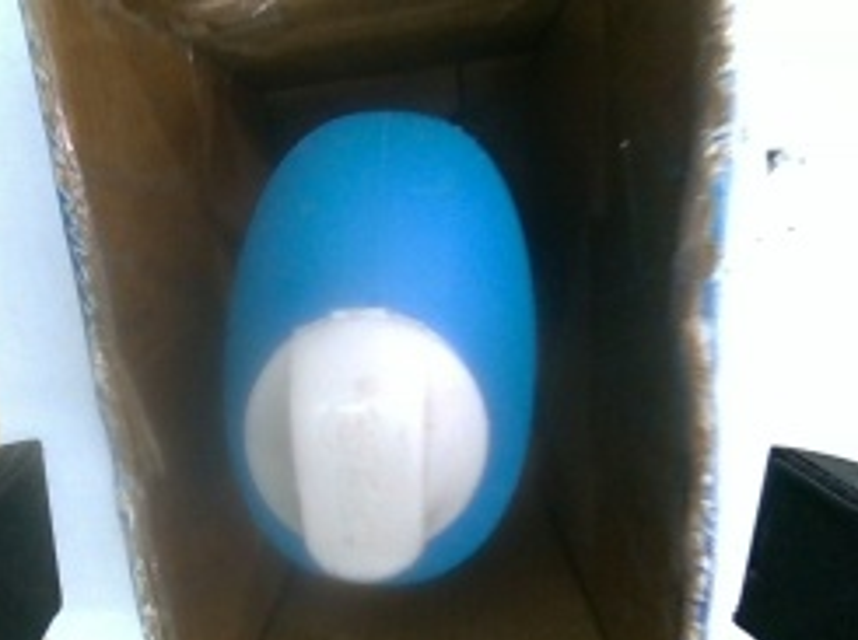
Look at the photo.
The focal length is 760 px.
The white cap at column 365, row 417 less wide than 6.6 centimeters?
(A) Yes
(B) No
A
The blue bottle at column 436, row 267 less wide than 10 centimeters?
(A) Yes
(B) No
A
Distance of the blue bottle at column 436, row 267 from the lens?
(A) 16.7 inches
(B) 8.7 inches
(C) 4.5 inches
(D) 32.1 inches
C
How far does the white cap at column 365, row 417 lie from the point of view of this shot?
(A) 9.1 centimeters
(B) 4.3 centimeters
A
